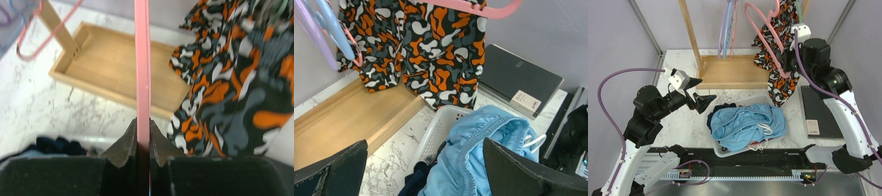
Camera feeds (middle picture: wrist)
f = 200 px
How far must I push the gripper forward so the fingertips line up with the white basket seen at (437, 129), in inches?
That'd be 9.2 inches.

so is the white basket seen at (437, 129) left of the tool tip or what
No

